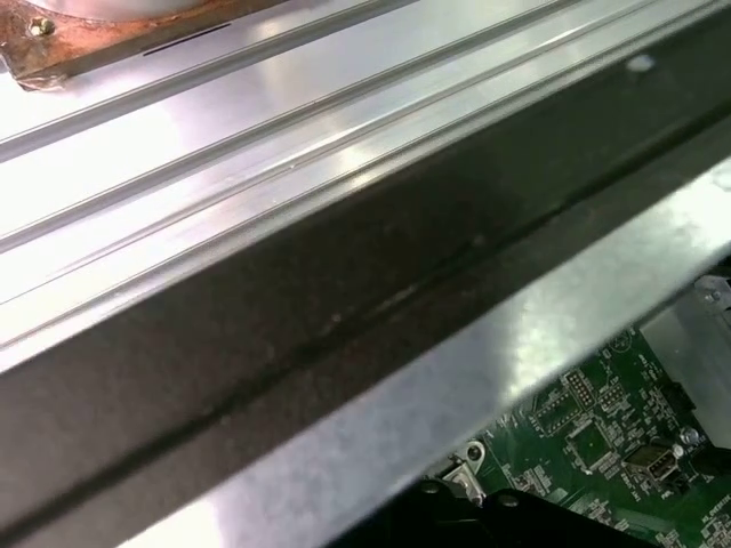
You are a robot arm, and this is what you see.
true distance the surface at (435, 56) to the surface at (26, 225): 0.205 m
true distance the surface at (119, 106) to the surface at (229, 70): 0.053 m
true distance the surface at (241, 200) to the surface at (205, 25): 0.091 m
